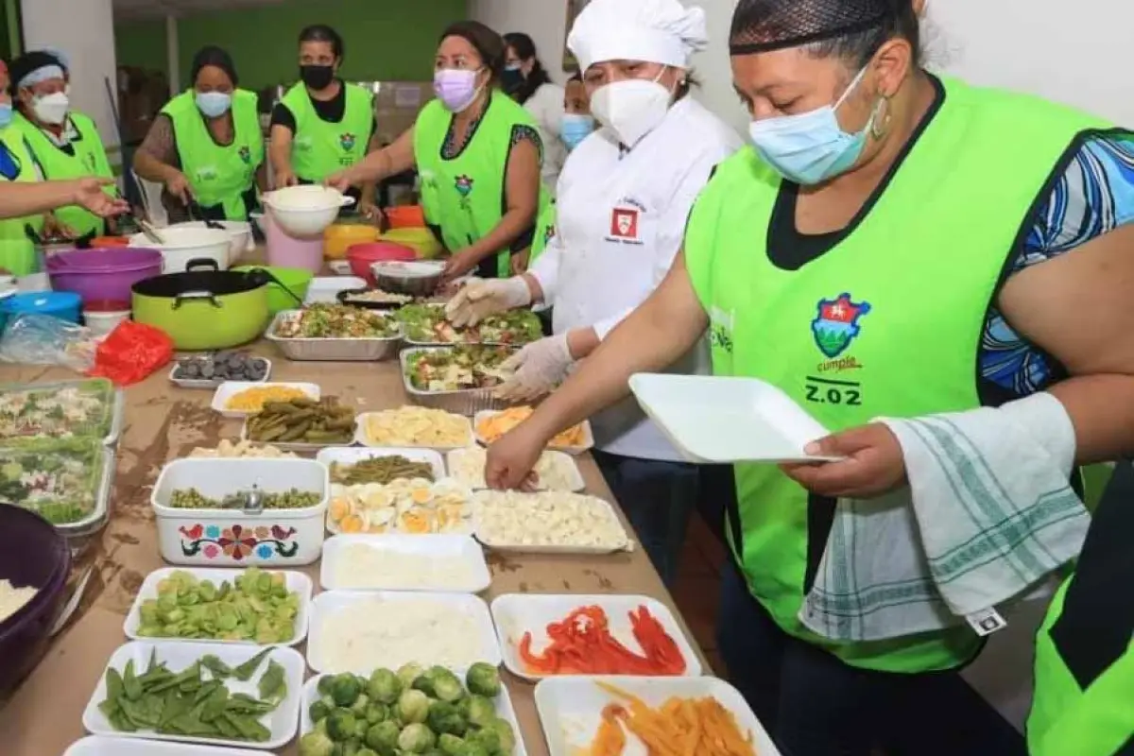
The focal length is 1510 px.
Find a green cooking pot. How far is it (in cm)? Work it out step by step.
Position in the image: (204, 305)
Edge pixels: (132, 304), (266, 307)
Span in pixels = sqrt((266 - 132)^2 + (307 - 304)^2) = 134 px
Actual span ≈ 23.0 cm
Depth = focal length * actual span / span in pixels = 1510 * 23.0 / 134 = 259.2 cm
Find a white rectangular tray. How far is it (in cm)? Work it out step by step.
Position in the image: (727, 419)
Edge pixels: (634, 393), (829, 456)
Span in pixels = sqrt((829 - 634)^2 + (456 - 393)^2) = 205 px
Actual span ≈ 23.2 cm
Depth = focal length * actual span / span in pixels = 1510 * 23.2 / 205 = 170.9 cm
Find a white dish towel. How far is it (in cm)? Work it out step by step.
Position in the image: (953, 524)
Edge pixels: (811, 629), (1073, 432)
Span in pixels = sqrt((1073 - 811)^2 + (629 - 432)^2) = 328 px
Actual span ≈ 35.6 cm
Depth = focal length * actual span / span in pixels = 1510 * 35.6 / 328 = 163.9 cm
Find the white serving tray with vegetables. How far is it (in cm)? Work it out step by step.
Position in the image: (561, 609)
Edge pixels: (493, 623), (684, 631)
Span in pixels = sqrt((684 - 493)^2 + (631 - 623)^2) = 191 px
Actual span ≈ 22.3 cm
Depth = focal length * actual span / span in pixels = 1510 * 22.3 / 191 = 176.3 cm
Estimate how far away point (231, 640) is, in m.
1.660
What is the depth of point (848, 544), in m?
1.719
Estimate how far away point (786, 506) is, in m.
1.841
